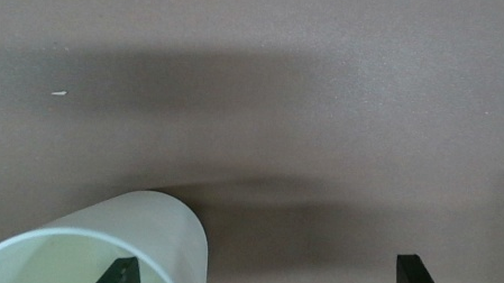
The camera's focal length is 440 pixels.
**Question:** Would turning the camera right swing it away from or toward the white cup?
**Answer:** away from

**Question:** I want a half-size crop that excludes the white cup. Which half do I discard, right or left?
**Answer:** left

